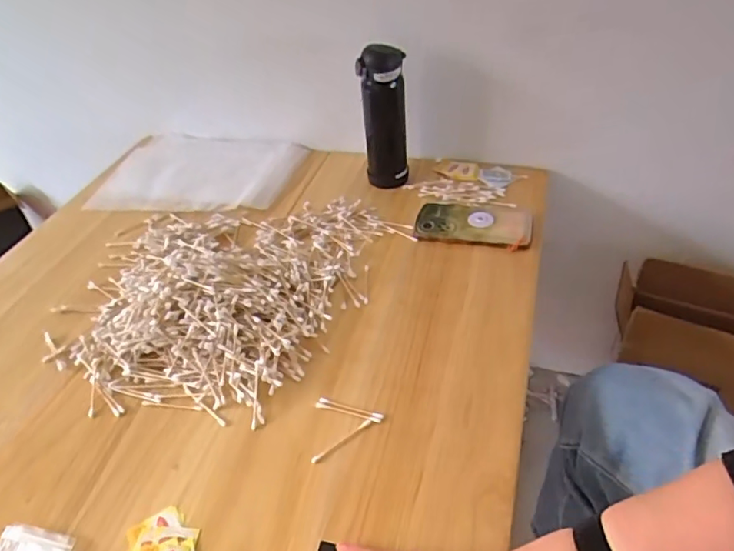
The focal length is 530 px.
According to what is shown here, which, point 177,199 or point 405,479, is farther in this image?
point 177,199

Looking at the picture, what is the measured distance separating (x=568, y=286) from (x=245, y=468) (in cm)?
70.6

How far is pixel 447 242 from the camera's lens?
749mm

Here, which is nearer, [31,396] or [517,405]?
[517,405]

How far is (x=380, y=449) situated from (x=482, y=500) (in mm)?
107

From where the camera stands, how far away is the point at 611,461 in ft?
1.804

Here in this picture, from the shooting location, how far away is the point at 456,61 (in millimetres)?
803

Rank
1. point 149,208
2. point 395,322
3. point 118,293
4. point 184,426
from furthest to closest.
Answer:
point 149,208
point 118,293
point 395,322
point 184,426

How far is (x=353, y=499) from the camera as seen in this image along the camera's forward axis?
50.0 cm

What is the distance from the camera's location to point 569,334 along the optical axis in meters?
1.078

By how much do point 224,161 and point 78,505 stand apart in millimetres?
638

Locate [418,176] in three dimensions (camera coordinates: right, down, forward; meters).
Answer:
(0.088, -0.168, 0.910)

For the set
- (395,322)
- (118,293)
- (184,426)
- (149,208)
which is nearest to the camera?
(184,426)

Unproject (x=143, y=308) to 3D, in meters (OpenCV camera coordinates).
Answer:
(-0.266, 0.039, 0.642)

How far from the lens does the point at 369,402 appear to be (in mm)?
567

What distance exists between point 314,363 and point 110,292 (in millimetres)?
326

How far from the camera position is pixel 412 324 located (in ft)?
2.117

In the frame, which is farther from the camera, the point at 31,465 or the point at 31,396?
the point at 31,396

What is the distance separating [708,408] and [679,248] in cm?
41.2

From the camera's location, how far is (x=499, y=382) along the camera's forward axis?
581 millimetres

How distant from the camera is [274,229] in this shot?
2.548ft

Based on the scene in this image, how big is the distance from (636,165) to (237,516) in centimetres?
81.8

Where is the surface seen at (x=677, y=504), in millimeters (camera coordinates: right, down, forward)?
(201, 148, 342)
